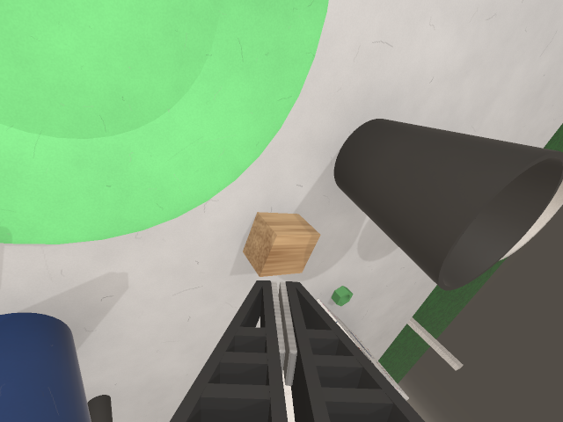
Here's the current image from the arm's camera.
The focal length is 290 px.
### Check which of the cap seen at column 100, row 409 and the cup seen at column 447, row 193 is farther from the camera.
the cap

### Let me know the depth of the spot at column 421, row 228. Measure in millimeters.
158 mm

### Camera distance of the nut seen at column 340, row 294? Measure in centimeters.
32.1 cm

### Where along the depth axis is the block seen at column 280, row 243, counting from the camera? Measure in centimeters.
19.1 cm

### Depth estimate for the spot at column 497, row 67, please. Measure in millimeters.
260 mm

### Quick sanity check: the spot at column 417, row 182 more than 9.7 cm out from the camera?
yes

